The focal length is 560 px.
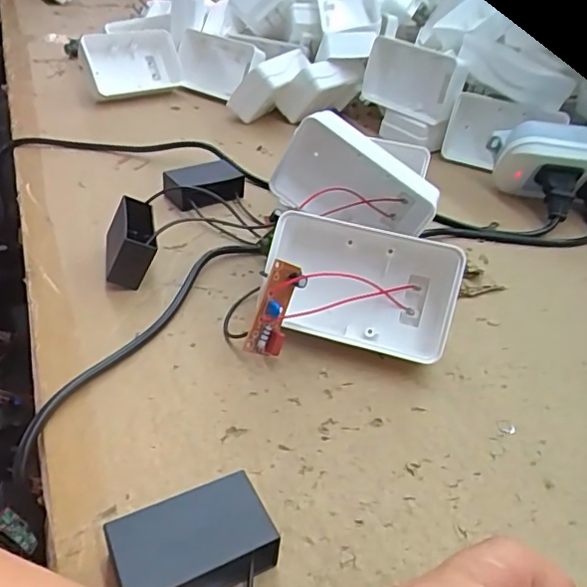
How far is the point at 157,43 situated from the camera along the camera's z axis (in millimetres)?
547

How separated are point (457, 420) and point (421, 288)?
0.227ft

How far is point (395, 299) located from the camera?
27.8 centimetres

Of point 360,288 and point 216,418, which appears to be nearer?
point 216,418

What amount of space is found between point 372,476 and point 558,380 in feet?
0.376

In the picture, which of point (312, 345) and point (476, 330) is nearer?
point (312, 345)

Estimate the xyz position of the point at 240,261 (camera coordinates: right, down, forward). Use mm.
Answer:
(-32, -19, 331)

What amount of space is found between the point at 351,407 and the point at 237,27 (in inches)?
19.47

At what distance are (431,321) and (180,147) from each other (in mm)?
251

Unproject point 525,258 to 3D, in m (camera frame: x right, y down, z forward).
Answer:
(0.151, -0.023, 0.361)

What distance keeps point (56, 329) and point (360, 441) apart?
0.155 m

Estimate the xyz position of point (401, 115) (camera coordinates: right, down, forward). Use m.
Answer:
(0.096, -0.157, 0.492)

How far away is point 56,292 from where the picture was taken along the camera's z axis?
0.295 meters

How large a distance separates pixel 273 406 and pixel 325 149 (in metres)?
0.155

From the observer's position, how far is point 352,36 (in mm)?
503

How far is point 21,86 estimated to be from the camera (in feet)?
1.829

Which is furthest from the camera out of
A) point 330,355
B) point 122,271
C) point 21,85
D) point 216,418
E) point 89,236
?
point 21,85

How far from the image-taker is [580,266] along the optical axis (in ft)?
1.173

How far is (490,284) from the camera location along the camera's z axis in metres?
0.330

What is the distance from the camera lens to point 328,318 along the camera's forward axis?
267mm

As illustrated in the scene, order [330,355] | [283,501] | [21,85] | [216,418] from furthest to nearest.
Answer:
[21,85], [330,355], [216,418], [283,501]

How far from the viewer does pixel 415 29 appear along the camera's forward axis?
24.85 inches
